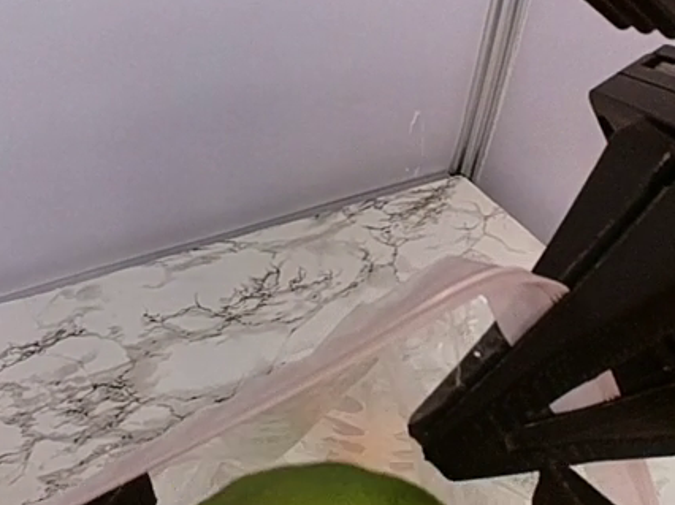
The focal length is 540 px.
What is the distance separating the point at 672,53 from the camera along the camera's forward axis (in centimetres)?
10.8

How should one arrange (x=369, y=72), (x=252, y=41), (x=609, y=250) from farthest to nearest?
1. (x=369, y=72)
2. (x=252, y=41)
3. (x=609, y=250)

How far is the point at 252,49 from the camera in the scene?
493 mm

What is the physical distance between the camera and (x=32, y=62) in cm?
38.6

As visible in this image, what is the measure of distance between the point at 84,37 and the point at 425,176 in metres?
0.49

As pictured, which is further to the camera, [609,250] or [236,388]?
[236,388]

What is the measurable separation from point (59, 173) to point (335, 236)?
0.31 metres

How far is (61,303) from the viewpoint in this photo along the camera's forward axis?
0.49 m

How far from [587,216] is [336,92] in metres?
0.52

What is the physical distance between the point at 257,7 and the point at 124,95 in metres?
0.15

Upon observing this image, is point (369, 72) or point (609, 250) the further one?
point (369, 72)

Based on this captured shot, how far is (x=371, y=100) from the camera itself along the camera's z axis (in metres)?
0.61

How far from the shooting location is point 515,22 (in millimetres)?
611

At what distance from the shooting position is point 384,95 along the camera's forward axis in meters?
0.62

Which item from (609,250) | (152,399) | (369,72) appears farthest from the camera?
(369,72)

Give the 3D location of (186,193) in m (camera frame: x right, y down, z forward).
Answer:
(-0.163, -0.062, 0.557)

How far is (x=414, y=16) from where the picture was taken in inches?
22.27

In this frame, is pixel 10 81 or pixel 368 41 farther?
pixel 368 41

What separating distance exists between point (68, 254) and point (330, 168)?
1.054ft

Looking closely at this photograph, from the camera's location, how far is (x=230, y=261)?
56.2cm

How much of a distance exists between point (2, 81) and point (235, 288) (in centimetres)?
29.9

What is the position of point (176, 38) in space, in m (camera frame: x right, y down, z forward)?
(-0.147, -0.193, 0.445)

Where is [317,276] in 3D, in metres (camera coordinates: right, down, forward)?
(-0.021, 0.025, 0.558)
